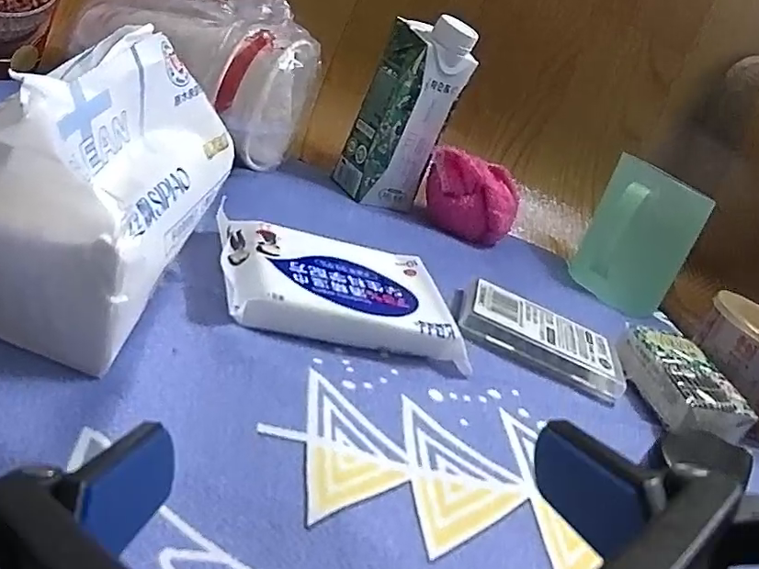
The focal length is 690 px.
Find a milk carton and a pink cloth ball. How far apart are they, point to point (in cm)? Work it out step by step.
Milk carton: pixel (407, 111), depth: about 41.5 cm
Pink cloth ball: pixel (471, 194), depth: about 43.3 cm
Gap across the image: about 6.5 cm
Depth gap = 43.3 - 41.5 = 1.8 cm
Straight-line distance = sqrt(gap across the image^2 + depth gap^2) = sqrt(6.5^2 + 1.8^2) = 6.7 cm
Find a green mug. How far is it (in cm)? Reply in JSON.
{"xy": [641, 235], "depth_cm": 43.8}
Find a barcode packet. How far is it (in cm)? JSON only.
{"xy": [540, 331], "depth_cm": 32.0}
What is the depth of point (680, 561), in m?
0.070
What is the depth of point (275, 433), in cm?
20.1
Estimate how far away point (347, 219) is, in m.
0.390
